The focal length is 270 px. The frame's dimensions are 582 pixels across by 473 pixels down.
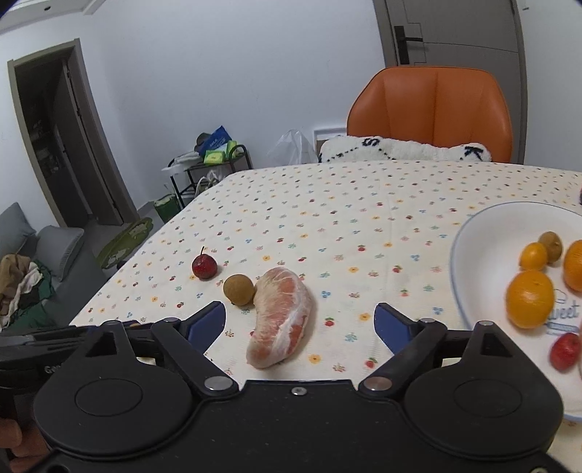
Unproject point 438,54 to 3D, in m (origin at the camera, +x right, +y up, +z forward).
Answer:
(0.762, 1.027, 1.091)

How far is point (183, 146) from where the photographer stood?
6.521 feet

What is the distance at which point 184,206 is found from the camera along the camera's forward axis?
2058mm

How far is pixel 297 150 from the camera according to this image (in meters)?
1.495

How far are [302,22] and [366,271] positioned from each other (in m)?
1.639

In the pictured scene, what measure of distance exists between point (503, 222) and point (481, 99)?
1.704 ft

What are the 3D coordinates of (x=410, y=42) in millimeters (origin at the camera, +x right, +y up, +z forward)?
(607, 1090, 1103)

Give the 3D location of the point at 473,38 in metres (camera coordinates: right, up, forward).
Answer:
(0.957, 1.120, 0.941)

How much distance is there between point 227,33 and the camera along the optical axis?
134.6 centimetres

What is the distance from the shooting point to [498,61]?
0.958 metres

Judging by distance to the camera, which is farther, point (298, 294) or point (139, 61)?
point (139, 61)

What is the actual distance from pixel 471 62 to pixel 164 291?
1.706 metres

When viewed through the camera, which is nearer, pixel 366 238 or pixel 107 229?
pixel 366 238

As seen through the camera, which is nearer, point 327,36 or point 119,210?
point 327,36

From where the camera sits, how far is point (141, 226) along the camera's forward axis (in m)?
2.254

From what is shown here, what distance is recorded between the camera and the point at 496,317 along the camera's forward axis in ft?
0.486

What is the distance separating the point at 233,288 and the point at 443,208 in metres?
0.239

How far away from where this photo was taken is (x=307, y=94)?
1.495 meters

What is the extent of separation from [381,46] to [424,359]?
1639 millimetres

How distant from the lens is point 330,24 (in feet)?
3.872

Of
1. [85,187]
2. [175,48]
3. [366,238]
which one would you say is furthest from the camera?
[85,187]

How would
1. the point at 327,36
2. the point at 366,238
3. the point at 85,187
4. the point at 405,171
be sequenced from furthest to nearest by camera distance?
the point at 85,187
the point at 327,36
the point at 405,171
the point at 366,238

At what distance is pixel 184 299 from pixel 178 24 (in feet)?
6.887
